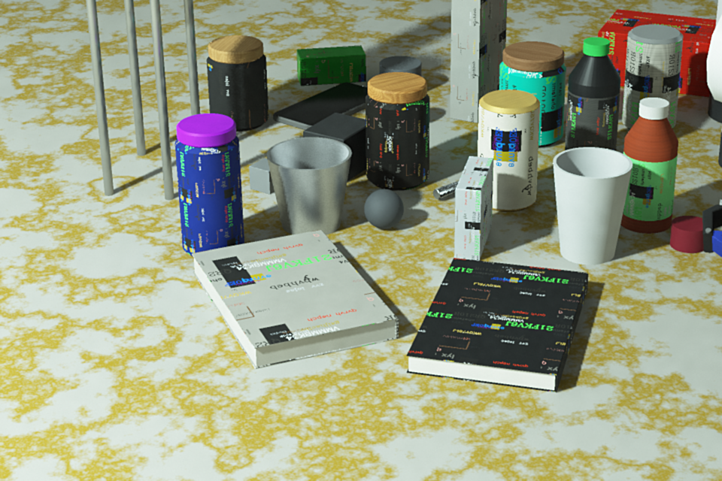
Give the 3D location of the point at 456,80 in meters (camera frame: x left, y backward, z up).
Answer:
(-0.120, -1.899, 0.200)

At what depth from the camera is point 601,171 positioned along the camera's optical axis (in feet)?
5.17

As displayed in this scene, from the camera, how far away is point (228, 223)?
1560 millimetres

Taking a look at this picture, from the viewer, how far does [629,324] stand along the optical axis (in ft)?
4.75

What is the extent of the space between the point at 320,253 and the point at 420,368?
0.725ft

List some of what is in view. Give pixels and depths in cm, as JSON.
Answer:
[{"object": "ball", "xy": [383, 209], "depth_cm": 161.5}, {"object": "can", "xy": [652, 69], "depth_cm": 183.0}]

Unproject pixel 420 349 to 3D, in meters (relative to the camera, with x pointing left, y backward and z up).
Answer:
(-0.053, -1.373, -0.099)

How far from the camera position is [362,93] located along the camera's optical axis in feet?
6.52

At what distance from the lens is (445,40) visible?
2198 millimetres

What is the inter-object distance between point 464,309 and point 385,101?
13.17 inches

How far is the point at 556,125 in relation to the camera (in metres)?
1.83

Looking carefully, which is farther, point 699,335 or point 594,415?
point 699,335

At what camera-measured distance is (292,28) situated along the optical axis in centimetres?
225.6

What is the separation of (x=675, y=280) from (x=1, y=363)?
2.178ft

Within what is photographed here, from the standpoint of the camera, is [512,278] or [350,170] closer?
[512,278]

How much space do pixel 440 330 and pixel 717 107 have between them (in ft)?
2.19

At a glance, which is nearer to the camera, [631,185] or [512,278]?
[512,278]

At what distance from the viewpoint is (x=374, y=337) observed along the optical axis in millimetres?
1420
